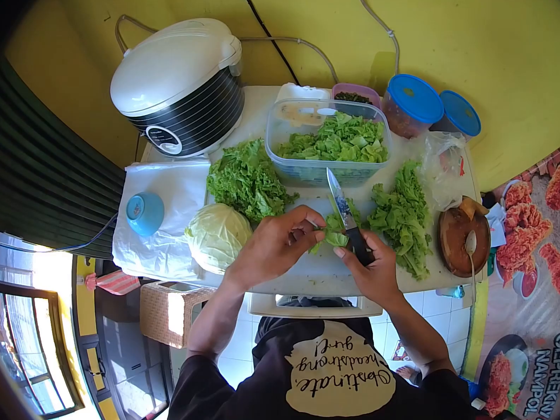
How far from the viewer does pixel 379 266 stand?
285mm

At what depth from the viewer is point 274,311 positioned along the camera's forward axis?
15.89 inches

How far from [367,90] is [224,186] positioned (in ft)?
1.30

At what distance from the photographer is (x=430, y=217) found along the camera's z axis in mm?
383

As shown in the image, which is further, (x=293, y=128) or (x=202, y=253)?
(x=293, y=128)

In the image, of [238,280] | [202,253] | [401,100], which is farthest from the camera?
[401,100]

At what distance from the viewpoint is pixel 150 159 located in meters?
0.48

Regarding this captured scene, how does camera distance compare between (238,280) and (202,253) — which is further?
(202,253)

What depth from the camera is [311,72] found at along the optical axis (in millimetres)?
541

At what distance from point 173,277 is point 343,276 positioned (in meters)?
0.34

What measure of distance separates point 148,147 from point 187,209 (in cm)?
23.0

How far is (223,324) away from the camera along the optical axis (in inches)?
11.88

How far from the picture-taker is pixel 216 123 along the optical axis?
1.290ft

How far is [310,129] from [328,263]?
0.920 ft

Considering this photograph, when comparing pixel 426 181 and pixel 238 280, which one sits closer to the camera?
pixel 238 280

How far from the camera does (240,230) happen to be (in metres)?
0.35

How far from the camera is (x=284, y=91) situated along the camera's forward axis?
46.9 centimetres

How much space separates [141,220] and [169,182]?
108mm

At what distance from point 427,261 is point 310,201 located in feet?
0.96

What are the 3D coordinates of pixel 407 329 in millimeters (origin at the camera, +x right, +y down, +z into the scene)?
(215, 210, 287)

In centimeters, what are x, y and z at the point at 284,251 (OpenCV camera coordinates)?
(0.5, 5.2, 26.9)

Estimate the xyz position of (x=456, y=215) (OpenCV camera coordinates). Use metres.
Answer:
(0.400, 0.014, 0.374)

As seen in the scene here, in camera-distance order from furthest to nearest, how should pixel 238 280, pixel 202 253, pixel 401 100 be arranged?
pixel 401 100, pixel 202 253, pixel 238 280
